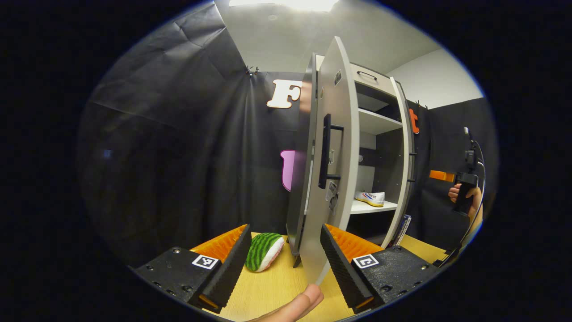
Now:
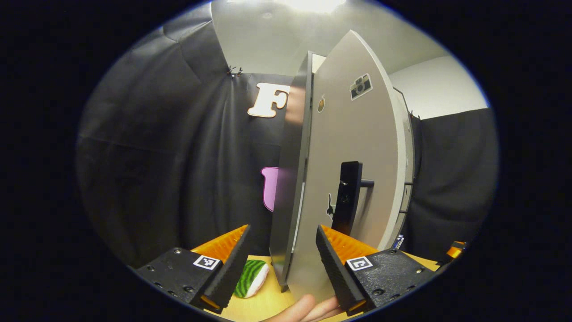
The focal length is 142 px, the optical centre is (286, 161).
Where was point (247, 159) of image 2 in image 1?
[267, 145]
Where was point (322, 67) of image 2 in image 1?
[322, 65]
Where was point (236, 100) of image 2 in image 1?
[255, 94]
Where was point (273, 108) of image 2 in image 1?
[289, 100]
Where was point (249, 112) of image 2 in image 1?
[268, 104]
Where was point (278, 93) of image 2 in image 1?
[292, 87]
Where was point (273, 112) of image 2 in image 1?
[289, 104]
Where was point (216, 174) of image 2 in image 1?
[240, 158]
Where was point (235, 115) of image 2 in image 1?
[255, 107]
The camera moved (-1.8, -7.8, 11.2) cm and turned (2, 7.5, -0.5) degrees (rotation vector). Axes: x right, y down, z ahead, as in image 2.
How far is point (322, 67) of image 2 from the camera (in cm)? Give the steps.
In image 1: (322, 65)
Lens distortion: too large to triangulate
Depth by eye ≈ 32.4 cm
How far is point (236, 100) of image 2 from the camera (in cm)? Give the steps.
In image 1: (255, 94)
Lens distortion: too large to triangulate
Depth by eye ≈ 78.4 cm
